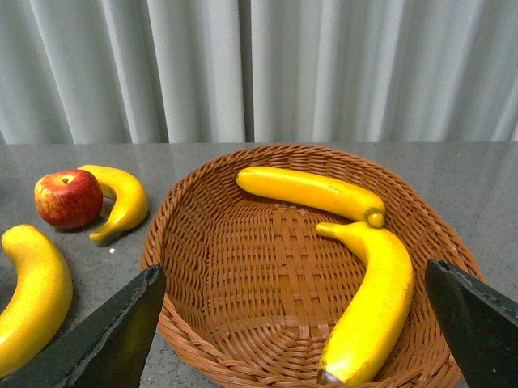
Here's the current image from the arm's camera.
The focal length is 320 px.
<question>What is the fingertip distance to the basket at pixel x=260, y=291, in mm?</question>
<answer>About 195 millimeters</answer>
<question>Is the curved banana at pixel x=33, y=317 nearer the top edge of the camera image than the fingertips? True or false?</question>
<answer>False</answer>
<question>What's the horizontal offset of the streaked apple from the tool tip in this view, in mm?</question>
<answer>221 millimeters to the left</answer>
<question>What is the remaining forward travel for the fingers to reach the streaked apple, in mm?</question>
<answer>About 234 millimeters</answer>
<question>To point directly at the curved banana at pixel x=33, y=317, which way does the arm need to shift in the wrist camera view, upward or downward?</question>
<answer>Down</answer>
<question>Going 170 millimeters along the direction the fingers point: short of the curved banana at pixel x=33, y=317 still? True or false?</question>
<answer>False</answer>
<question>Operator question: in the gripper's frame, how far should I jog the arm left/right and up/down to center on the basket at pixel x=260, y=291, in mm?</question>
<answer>8 millimeters to the left, then 146 millimeters down</answer>
